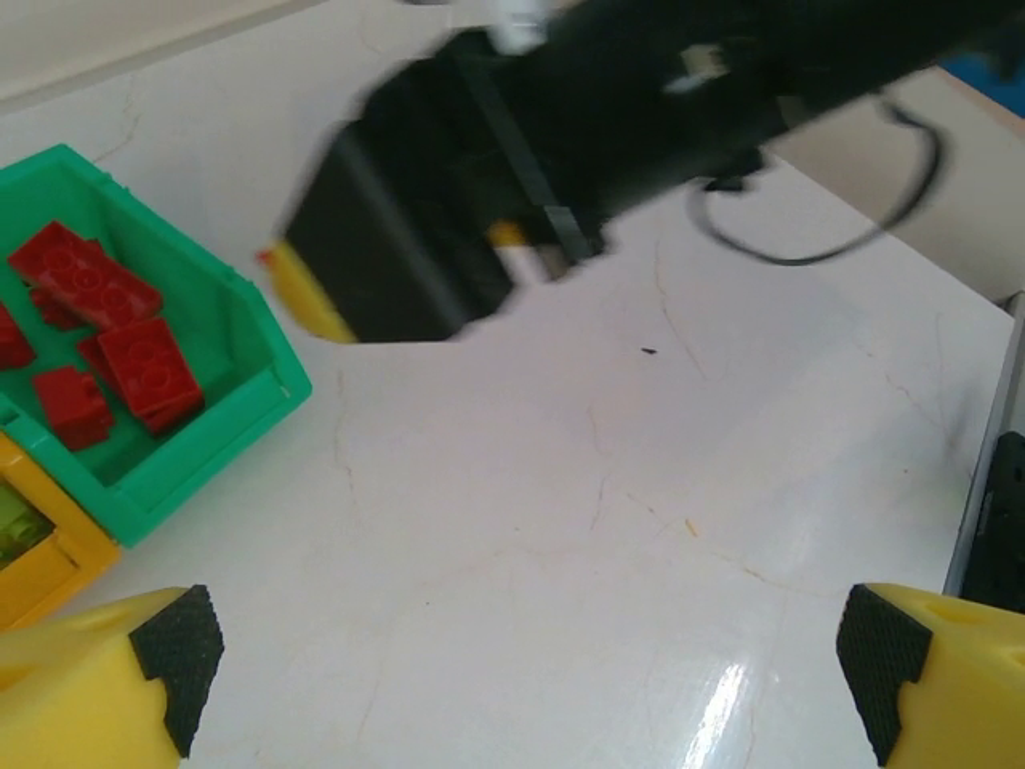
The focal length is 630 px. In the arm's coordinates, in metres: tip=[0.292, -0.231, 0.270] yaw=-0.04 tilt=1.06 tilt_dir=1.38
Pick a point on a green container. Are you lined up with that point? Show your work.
Green container: pixel (130, 481)
Going straight down, the gripper lands at: (391, 743)
Offset right in the picture ≈ -0.132 m
Offset up in the picture ≈ 0.099 m
Picture right, in the arm's axes = (cos(yaw), sin(yaw)) = (cos(-0.04), sin(-0.04)) = (0.999, -0.040)
Picture up, in the arm's axes = (-sin(yaw), cos(yaw)) = (0.040, 0.999)
Move = offset right × picture right + offset up × picture up = -0.132 × (0.999, -0.040) + 0.099 × (0.040, 0.999) = (-0.128, 0.104) m
New position = tip + move = (0.292, -0.231) + (-0.128, 0.104) = (0.164, -0.127) m
Distance to move = √((-0.128)² + 0.104²) = 0.165 m
Lined up (within 0.02 m)? 0.165 ≥ 0.02, so no
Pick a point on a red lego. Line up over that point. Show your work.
Red lego: pixel (69, 265)
Going straight down, the gripper lands at: (391, 743)
Offset right in the picture ≈ -0.192 m
Offset up in the picture ≈ 0.207 m
Picture right, in the arm's axes = (cos(yaw), sin(yaw)) = (cos(-0.04), sin(-0.04)) = (0.999, -0.040)
Picture up, in the arm's axes = (-sin(yaw), cos(yaw)) = (0.040, 0.999)
Move = offset right × picture right + offset up × picture up = -0.192 × (0.999, -0.040) + 0.207 × (0.040, 0.999) = (-0.184, 0.214) m
New position = tip + move = (0.292, -0.231) + (-0.184, 0.214) = (0.108, -0.017) m
Distance to move = √((-0.184)² + 0.214²) = 0.282 m
Lined up before the move (within 0.02 m)? 0.282 ≥ 0.02, so no
